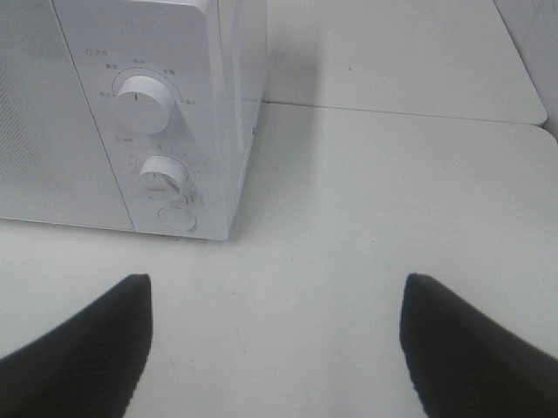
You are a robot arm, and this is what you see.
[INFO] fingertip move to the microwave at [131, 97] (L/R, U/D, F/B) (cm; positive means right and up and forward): [-9.2, +2.8, +18.9]
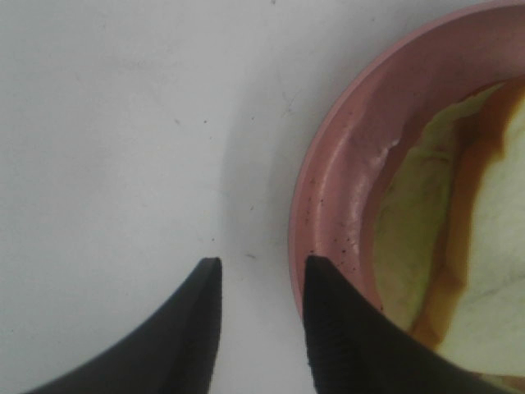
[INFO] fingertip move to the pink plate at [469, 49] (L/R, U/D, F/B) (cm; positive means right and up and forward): [+9.9, +6.0, +10.1]
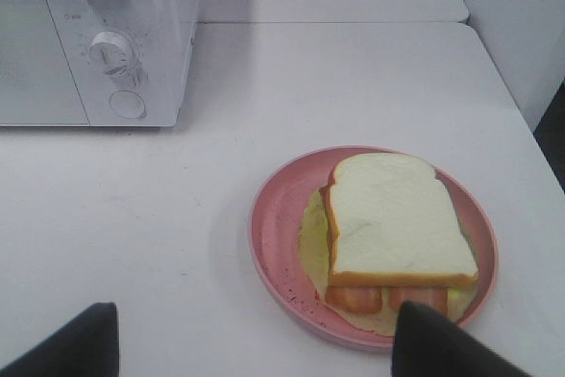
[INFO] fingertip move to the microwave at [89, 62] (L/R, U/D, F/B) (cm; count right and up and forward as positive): [-15.2, +4.1, +38.4]
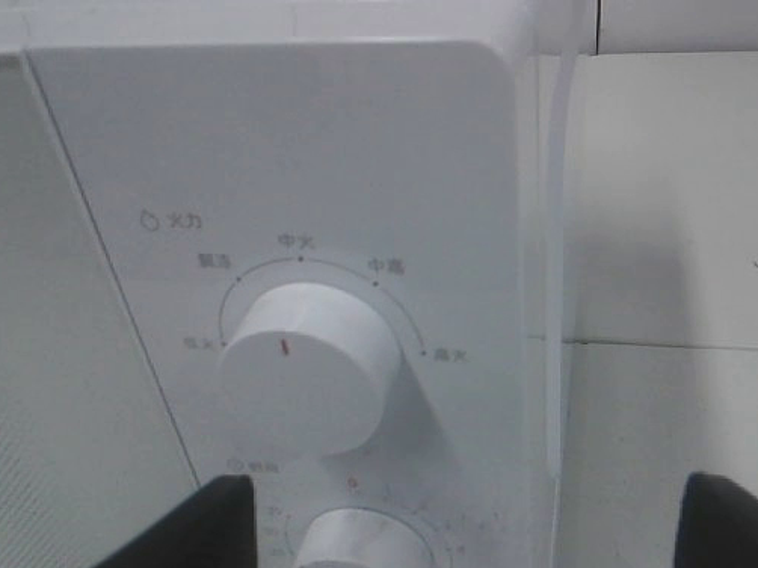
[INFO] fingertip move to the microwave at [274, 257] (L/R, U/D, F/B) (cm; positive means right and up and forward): [-4.0, +3.0, +5.7]
